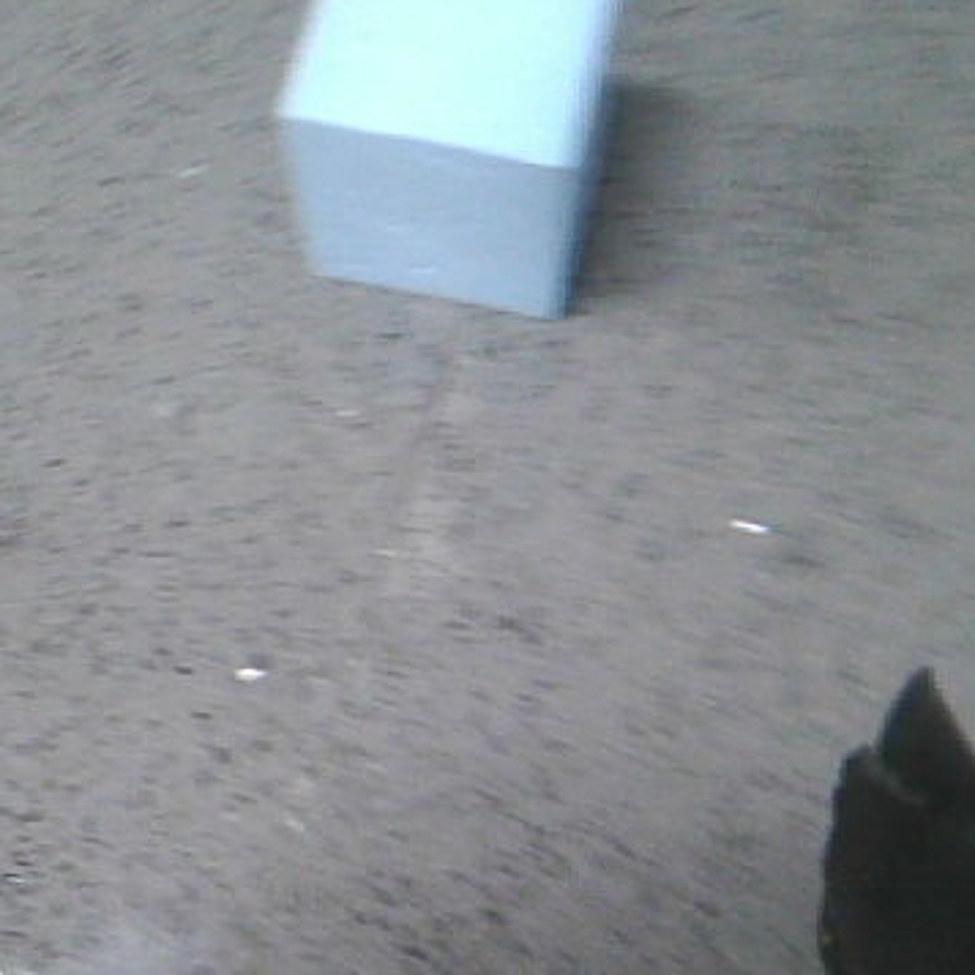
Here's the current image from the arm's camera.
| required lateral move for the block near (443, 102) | right |
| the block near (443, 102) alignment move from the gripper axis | right by 0.7 in / up by 2.0 in |
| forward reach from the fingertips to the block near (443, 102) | 7.3 in |
